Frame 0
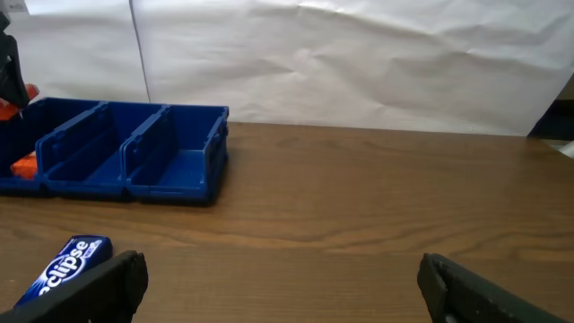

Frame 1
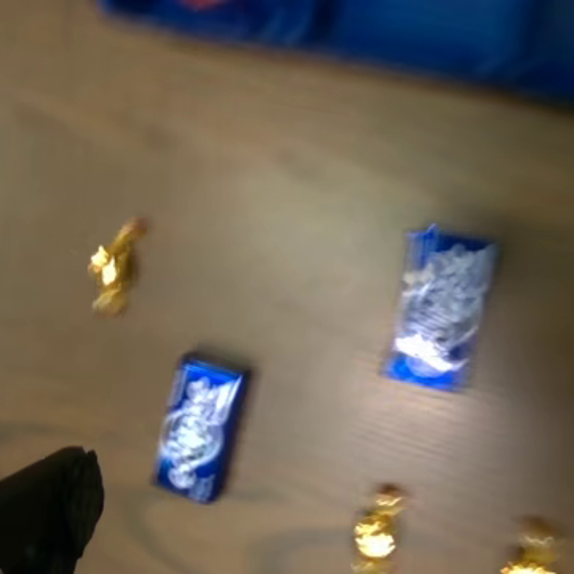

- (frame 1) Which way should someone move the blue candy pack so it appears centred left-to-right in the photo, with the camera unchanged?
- Left
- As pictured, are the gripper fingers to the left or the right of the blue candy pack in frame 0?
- Right
